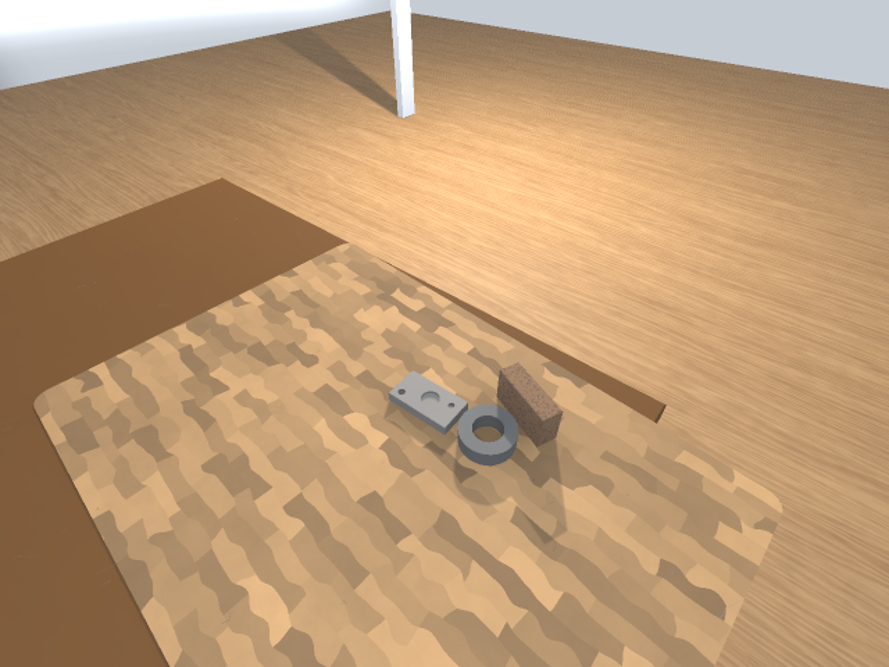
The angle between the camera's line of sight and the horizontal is 43°.
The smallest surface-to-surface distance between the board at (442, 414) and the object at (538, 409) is 36 millimetres.
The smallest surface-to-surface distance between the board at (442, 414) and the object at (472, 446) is 7 millimetres.
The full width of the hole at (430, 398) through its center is 21 millimetres.
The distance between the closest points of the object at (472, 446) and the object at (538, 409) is 9 millimetres.
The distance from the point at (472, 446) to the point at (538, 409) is 72 millimetres.
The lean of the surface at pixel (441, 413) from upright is 89°.
